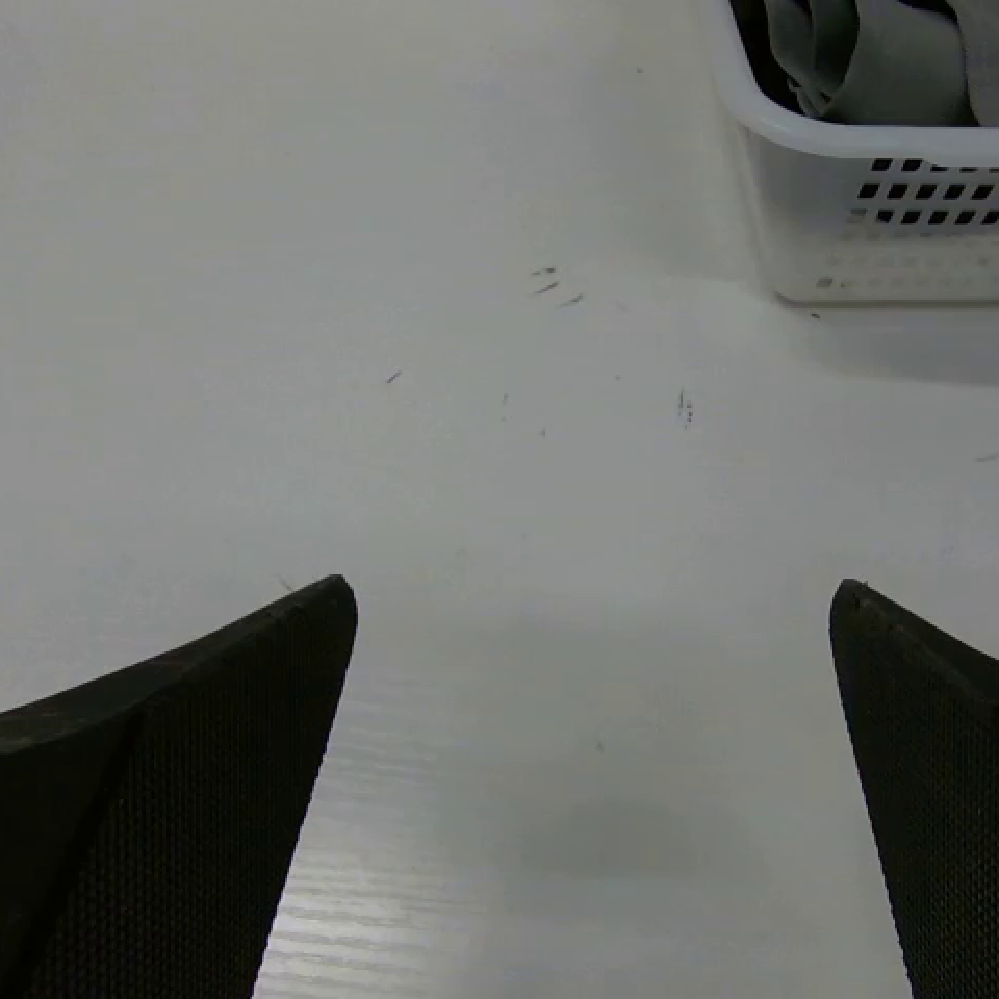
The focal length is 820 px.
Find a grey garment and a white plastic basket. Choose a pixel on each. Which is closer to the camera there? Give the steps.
Grey garment: pixel (879, 61), depth ≈ 26.0 cm
White plastic basket: pixel (875, 213), depth ≈ 29.7 cm
Compare the depths: 26.0 < 29.7
Answer: grey garment
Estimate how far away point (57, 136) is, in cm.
39.9
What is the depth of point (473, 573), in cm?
27.8
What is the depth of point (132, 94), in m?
0.42
